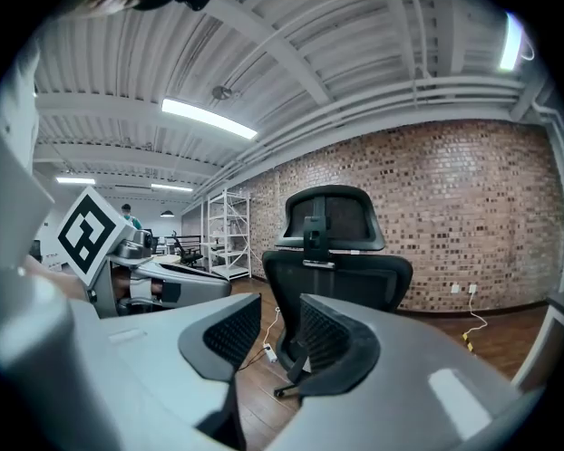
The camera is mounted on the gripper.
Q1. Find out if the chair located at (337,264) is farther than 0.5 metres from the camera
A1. No

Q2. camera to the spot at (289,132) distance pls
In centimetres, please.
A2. 202.3 centimetres

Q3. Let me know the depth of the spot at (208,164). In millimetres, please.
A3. 3425 millimetres

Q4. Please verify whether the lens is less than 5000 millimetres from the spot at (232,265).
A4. Yes

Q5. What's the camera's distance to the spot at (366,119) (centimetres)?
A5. 148.1 centimetres

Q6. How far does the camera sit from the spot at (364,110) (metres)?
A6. 1.292 metres

